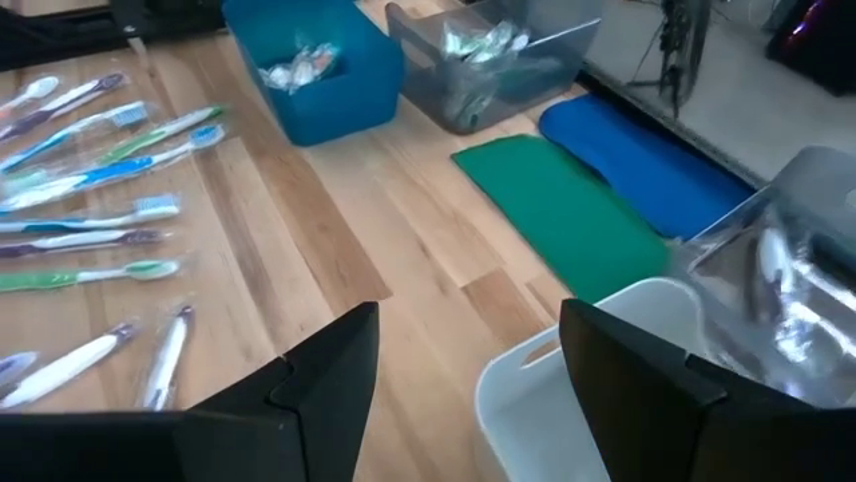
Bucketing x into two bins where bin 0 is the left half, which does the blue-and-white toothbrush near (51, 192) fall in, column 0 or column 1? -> Column 0.
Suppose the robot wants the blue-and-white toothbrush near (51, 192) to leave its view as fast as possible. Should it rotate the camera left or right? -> Right.
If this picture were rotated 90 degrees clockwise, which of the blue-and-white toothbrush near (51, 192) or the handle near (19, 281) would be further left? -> The handle.
